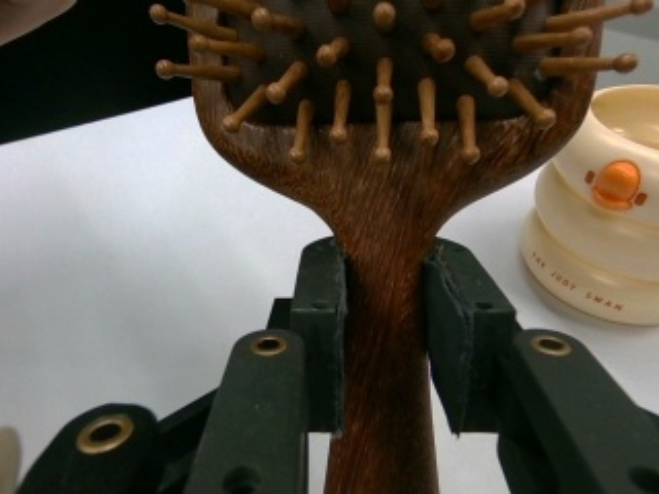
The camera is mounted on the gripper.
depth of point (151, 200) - 14 inches
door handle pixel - no door handle in this image
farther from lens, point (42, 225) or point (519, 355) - point (42, 225)
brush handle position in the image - (386, 237)
